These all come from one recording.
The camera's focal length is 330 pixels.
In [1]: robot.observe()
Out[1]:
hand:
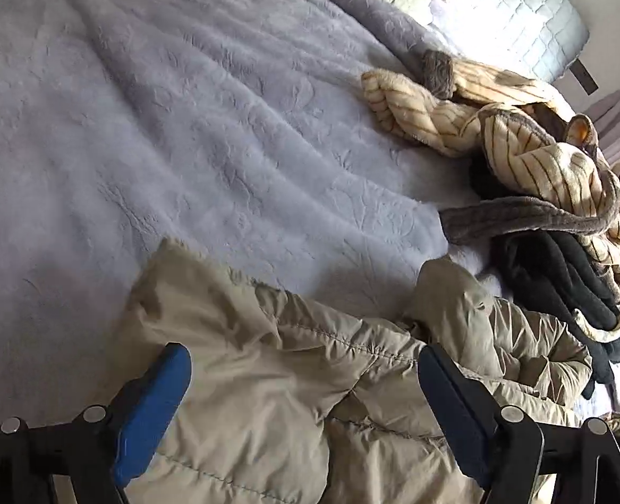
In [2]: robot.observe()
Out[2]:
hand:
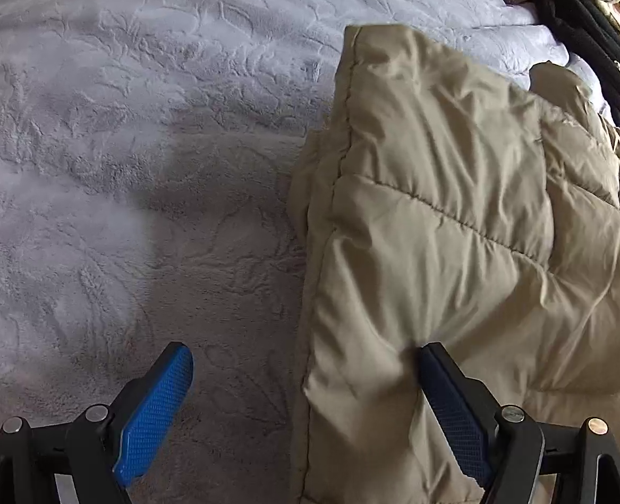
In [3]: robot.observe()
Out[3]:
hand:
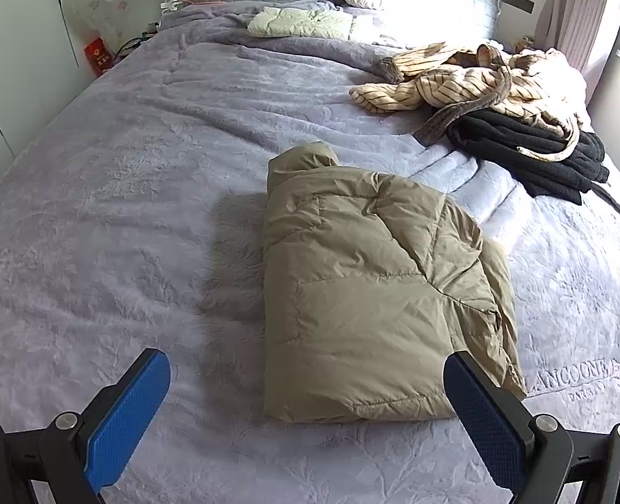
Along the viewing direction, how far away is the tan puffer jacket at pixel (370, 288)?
12.3 in
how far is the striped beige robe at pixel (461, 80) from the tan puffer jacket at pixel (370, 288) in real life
20.7 in
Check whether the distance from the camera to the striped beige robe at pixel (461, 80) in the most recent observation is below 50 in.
yes
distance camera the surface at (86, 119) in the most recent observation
28.5 in
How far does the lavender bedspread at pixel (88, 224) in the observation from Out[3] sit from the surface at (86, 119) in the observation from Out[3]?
19.0 in
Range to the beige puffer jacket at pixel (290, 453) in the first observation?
5.5 in
